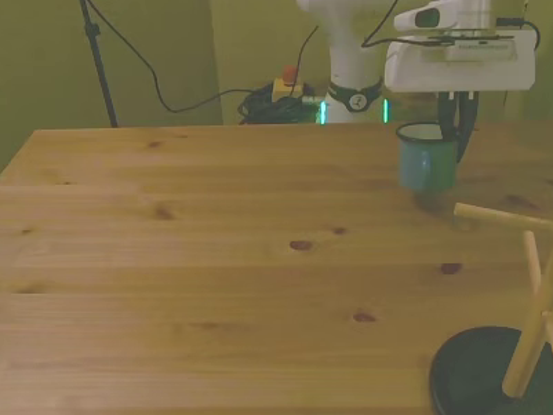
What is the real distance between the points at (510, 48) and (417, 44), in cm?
12.7
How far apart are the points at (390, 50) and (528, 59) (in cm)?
18.2
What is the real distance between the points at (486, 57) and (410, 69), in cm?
10.3
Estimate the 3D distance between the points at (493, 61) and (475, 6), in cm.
8.3
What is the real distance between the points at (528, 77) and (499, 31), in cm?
7.3
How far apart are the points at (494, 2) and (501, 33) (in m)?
0.048
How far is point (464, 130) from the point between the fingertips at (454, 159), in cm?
4.4
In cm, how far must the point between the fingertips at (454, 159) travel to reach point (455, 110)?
7.0
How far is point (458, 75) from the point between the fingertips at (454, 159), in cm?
11.9
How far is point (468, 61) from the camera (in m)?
0.712
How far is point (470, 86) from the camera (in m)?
0.719
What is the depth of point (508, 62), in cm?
71.5
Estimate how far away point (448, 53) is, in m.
0.710
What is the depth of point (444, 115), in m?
0.737
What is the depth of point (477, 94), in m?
0.728
